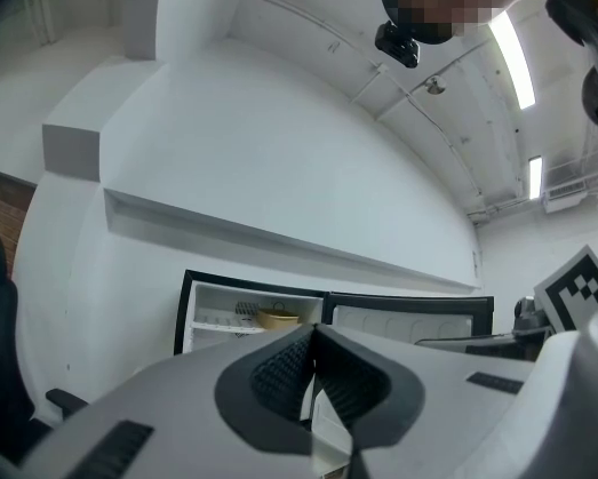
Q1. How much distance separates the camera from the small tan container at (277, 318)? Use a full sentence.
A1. Seen from the camera, the small tan container at (277, 318) lies at a depth of 486 mm.

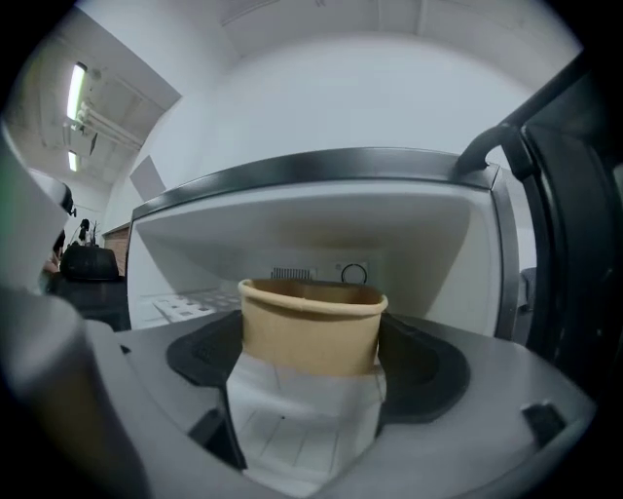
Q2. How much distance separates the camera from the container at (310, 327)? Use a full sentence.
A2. Seen from the camera, the container at (310, 327) lies at a depth of 65 mm.

